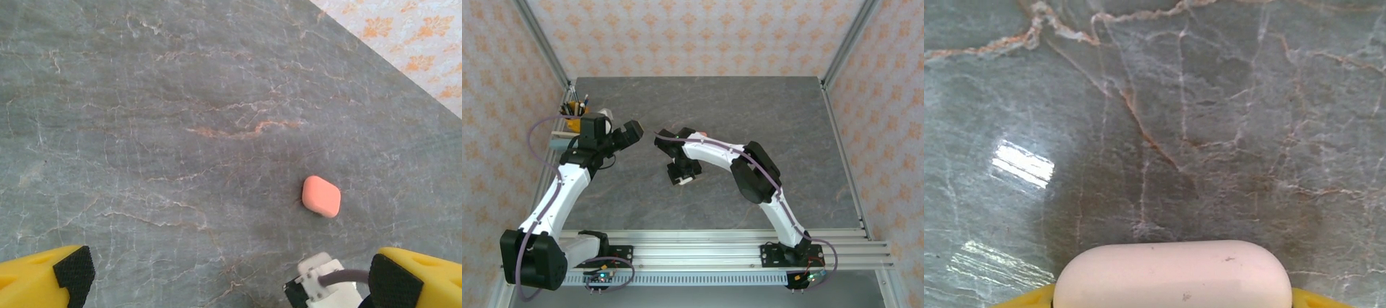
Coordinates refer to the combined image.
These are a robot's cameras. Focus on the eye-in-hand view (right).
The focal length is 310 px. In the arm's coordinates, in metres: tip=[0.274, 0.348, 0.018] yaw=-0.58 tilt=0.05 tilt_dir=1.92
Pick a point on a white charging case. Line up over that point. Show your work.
White charging case: pixel (1172, 300)
Going straight down, the gripper lands at: (1179, 302)
Error right in the image ~ -0.001 m
Error up in the image ~ 0.018 m
Image right, in the arm's axes = (cos(yaw), sin(yaw)) = (cos(-0.58), sin(-0.58)) = (0.836, -0.548)
Image up, in the arm's axes = (-sin(yaw), cos(yaw)) = (0.548, 0.836)
Move = error right * image right + error up * image up = -0.001 * (0.836, -0.548) + 0.018 * (0.548, 0.836) = (0.009, 0.016) m
Target = tip + move = (0.274, 0.348) + (0.009, 0.016) = (0.283, 0.364) m
Distance to move = sqrt(0.009**2 + 0.016**2) = 0.018 m
Lined up before the move (within 0.02 m)? 0.018 < 0.02, so yes
